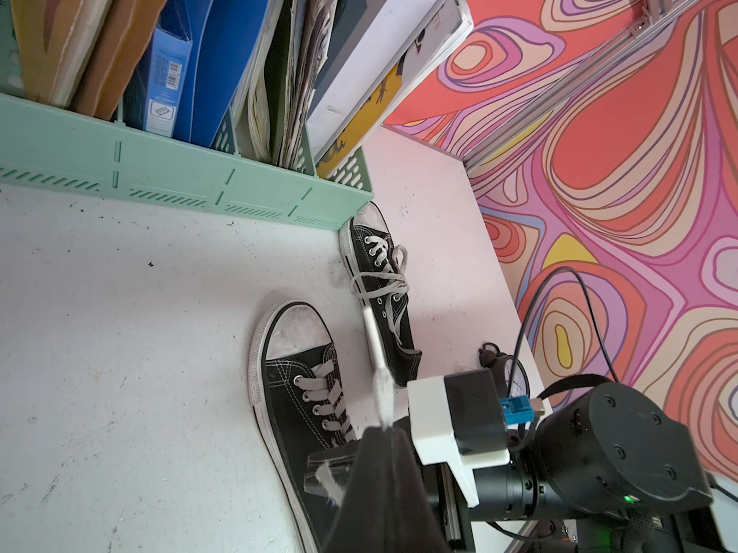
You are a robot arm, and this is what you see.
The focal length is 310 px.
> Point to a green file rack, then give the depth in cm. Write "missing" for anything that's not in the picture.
(153, 168), 26 cm
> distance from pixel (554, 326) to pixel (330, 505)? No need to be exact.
65 cm
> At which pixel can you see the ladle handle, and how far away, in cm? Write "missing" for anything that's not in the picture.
missing
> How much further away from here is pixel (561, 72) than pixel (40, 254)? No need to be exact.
42 cm
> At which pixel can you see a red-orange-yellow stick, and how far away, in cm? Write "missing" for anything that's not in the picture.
missing
